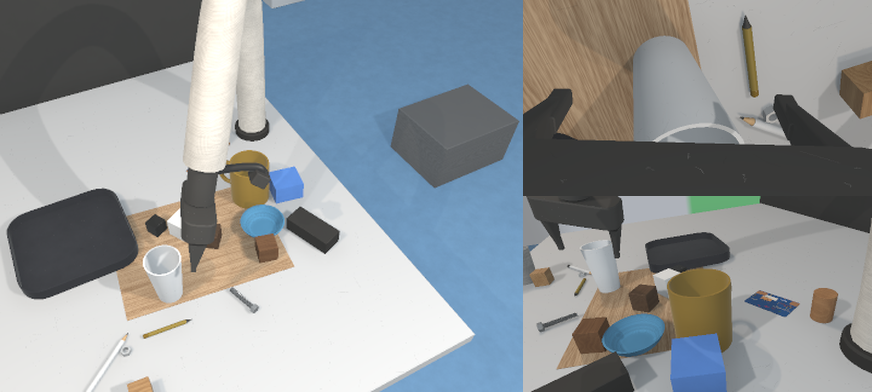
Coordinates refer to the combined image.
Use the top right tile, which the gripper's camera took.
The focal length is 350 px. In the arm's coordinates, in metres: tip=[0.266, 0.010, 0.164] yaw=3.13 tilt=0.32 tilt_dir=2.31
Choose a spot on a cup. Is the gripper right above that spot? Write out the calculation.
Cup: at (676, 98)
Going straight down, the gripper lands at: (645, 1)
Gap right in the picture ≈ 0.007 m
Gap up in the picture ≈ -0.024 m
Picture right, in the arm's axes = (cos(yaw), sin(yaw)) = (cos(3.13), sin(3.13)) = (-1.000, 0.012)
Picture up, in the arm's axes = (-sin(yaw), cos(yaw)) = (-0.012, -1.000)
Move = gap right × picture right + gap up × picture up = 0.007 × (-1.000, 0.012) + (-0.024) × (-0.012, -1.000) = (-0.007, 0.024) m
Target = tip + move = (0.266, 0.010) + (-0.007, 0.024) = (0.259, 0.034) m
Distance to move = √((-0.007)² + 0.024²) = 0.025 m
Lined up (within 0.02 m)? 0.025 ≥ 0.02, so no
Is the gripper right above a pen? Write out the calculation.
Pen: at (749, 56)
Going straight down, the gripper lands at: (645, 1)
Gap right in the picture ≈ 0.088 m
Gap up in the picture ≈ -0.057 m
Picture right, in the arm's axes = (cos(yaw), sin(yaw)) = (cos(3.13), sin(3.13)) = (-1.000, 0.012)
Picture up, in the arm's axes = (-sin(yaw), cos(yaw)) = (-0.012, -1.000)
Move = gap right × picture right + gap up × picture up = 0.088 × (-1.000, 0.012) + (-0.057) × (-0.012, -1.000) = (-0.087, 0.058) m
Target = tip + move = (0.266, 0.010) + (-0.087, 0.058) = (0.179, 0.068) m
Distance to move = √((-0.087)² + 0.058²) = 0.105 m
Lined up (within 0.02 m)? 0.105 ≥ 0.02, so no
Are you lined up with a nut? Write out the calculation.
Nut: at (769, 114)
Going straight down, the gripper lands at: (645, 1)
Gap right in the picture ≈ 0.120 m
Gap up in the picture ≈ -0.133 m
Picture right, in the arm's axes = (cos(yaw), sin(yaw)) = (cos(3.13), sin(3.13)) = (-1.000, 0.012)
Picture up, in the arm's axes = (-sin(yaw), cos(yaw)) = (-0.012, -1.000)
Move = gap right × picture right + gap up × picture up = 0.120 × (-1.000, 0.012) + (-0.133) × (-0.012, -1.000) = (-0.118, 0.134) m
Target = tip + move = (0.266, 0.010) + (-0.118, 0.134) = (0.148, 0.144) m
Distance to move = √((-0.118)² + 0.134²) = 0.179 m
Lined up (within 0.02 m)? 0.179 ≥ 0.02, so no
